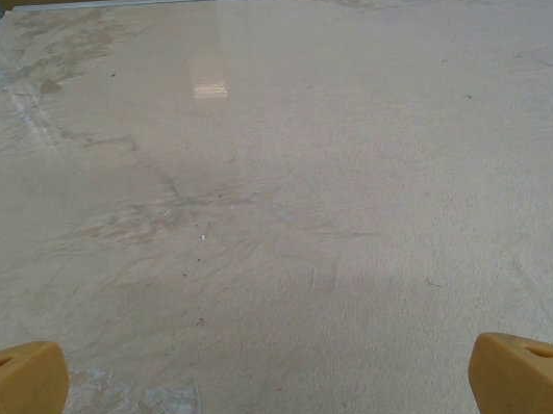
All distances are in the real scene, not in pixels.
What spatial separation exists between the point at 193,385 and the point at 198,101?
0.18m

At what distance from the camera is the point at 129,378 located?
6.18 inches

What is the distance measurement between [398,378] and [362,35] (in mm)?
261

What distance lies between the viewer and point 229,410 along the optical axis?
0.15 m

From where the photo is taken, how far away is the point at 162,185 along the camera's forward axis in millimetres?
224

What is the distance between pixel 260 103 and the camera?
0.27m

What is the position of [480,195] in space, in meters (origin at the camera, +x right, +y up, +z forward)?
(0.105, 0.006, 0.214)

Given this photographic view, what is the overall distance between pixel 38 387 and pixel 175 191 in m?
0.15

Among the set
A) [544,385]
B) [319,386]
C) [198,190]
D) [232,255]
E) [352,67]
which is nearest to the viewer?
[544,385]

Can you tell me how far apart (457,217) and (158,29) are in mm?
281

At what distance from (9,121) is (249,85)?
0.538ft

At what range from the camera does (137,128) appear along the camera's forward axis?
0.26 m

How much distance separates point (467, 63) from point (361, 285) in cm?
20.1

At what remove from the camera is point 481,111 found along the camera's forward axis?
25.7cm

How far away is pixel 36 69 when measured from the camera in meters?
0.31

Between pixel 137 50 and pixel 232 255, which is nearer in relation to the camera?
pixel 232 255

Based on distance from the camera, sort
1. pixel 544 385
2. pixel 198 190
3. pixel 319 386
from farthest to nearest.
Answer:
pixel 198 190 → pixel 319 386 → pixel 544 385

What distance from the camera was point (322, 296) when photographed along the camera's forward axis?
0.585ft

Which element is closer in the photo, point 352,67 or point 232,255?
point 232,255

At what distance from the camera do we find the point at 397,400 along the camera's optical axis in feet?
0.49

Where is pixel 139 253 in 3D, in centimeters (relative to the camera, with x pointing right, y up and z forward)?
(-6.7, -2.2, 19.5)

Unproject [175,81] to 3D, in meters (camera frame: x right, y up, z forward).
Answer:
(-0.073, 0.090, 0.290)
